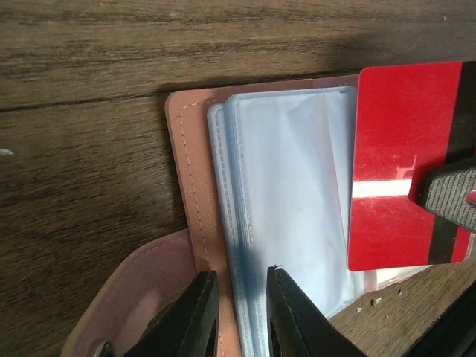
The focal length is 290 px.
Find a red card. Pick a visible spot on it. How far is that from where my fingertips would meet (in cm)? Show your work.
Where the fingertips would meet: pixel (242, 287), depth ≈ 9.5 cm
Red card: pixel (417, 111), depth ≈ 10.7 cm
Ahead = object depth − fingertip depth = 10.7 − 9.5 = 1.2 cm
Right of the fingertips ≈ 6.5 cm
Down from the fingertips ≈ -6.0 cm
Total distance = √(ahead² + right² + down²) = √(1.2² + 6.5² + (-6.0)²) = 8.9 cm
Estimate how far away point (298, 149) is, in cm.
10.2
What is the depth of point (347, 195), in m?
0.119
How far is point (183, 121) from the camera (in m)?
0.085
